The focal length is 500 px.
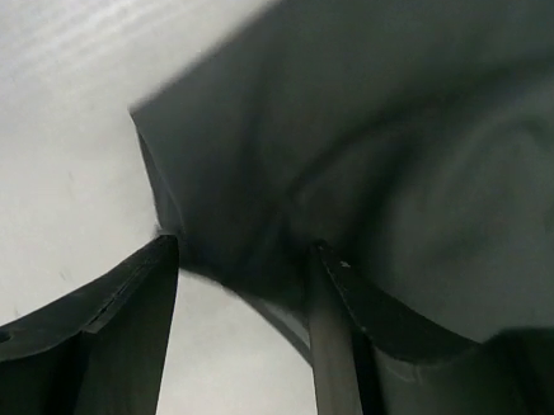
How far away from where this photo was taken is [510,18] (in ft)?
0.502

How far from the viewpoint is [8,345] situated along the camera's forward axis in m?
0.068

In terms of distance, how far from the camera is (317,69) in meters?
0.157

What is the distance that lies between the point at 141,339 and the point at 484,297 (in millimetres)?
131

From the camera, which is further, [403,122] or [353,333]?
[403,122]

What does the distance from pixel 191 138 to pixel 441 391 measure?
13.2cm

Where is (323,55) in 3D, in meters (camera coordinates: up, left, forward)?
(0.048, -0.015, 0.156)

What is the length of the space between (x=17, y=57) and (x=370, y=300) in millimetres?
136

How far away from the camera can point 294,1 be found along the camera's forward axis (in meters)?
0.151

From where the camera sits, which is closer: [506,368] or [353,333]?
[506,368]

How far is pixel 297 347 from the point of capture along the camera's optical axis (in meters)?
0.204

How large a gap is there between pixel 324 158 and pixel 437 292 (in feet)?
0.215

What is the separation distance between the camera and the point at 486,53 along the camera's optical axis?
6.19 inches

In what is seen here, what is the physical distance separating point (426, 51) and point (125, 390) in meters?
0.128

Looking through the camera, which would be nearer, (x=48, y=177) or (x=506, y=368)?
(x=506, y=368)

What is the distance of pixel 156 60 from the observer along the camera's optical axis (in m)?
0.158

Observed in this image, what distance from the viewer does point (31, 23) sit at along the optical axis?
152mm

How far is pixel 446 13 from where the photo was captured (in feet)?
0.497

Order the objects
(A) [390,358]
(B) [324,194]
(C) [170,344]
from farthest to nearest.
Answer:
1. (C) [170,344]
2. (B) [324,194]
3. (A) [390,358]

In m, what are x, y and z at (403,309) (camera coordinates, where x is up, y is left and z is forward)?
(-0.019, -0.023, 0.093)

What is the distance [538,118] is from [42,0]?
0.162 m

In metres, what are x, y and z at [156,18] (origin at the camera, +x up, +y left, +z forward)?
(0.060, 0.038, 0.153)

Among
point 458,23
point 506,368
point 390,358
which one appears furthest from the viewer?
point 458,23
